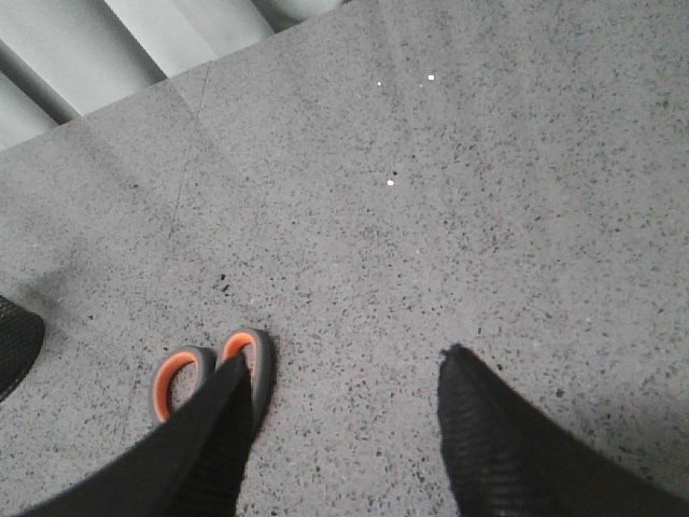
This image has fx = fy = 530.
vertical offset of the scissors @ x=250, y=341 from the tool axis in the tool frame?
Down by 8.8 centimeters
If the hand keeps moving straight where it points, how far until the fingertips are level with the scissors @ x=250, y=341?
About 16.9 centimeters
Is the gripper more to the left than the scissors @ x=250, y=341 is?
Nope
